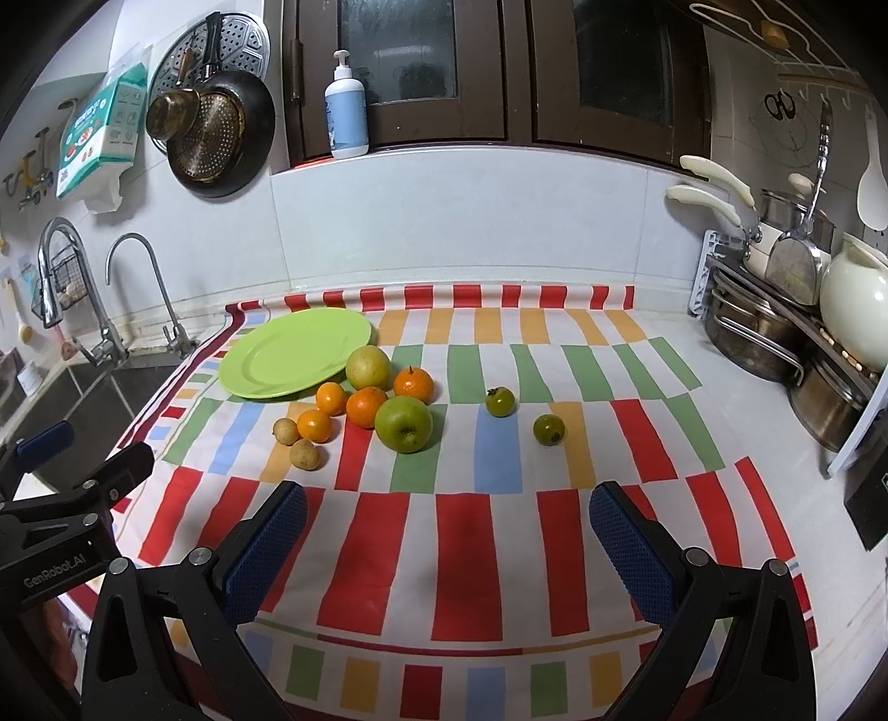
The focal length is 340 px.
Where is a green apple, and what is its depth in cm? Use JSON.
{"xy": [402, 419], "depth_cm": 27.6}
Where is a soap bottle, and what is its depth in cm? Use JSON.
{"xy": [343, 96], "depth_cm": 34.5}
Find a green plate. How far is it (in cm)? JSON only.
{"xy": [300, 349], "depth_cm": 44.2}
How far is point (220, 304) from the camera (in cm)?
53.2
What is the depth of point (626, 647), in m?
0.145
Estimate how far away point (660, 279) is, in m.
0.499
